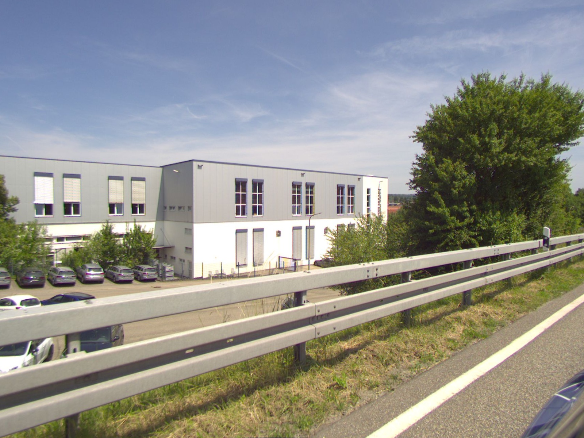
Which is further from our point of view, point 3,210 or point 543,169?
point 3,210

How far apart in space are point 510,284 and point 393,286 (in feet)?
39.4

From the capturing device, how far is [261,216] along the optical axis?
53.9 meters

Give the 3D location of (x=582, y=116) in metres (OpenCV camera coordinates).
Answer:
(15.06, -5.12, 19.53)

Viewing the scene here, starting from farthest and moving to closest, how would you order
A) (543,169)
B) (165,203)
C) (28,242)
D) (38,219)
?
(165,203) → (38,219) → (28,242) → (543,169)

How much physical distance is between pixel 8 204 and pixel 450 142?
46696 millimetres

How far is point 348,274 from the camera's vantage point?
21.8 metres

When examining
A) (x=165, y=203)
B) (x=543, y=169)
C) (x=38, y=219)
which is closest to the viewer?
(x=543, y=169)

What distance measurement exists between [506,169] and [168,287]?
97.5ft

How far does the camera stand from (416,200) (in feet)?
70.9

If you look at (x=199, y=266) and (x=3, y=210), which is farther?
(x=199, y=266)

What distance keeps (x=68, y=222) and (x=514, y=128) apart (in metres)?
48.1

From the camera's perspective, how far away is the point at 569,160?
70.3ft

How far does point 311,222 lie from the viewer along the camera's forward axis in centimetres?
6117

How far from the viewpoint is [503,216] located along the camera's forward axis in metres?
18.8

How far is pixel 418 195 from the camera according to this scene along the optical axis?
23.5 meters

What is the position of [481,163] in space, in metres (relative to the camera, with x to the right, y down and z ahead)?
(9.98, -2.80, 19.58)

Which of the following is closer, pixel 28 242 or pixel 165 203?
pixel 28 242

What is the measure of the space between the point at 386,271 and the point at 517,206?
832 centimetres

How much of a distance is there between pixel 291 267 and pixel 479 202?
125ft

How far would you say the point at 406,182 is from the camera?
75.8 feet

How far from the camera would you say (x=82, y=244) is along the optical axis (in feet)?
124

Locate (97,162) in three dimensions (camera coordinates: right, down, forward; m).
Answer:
(-26.07, -7.26, 47.20)
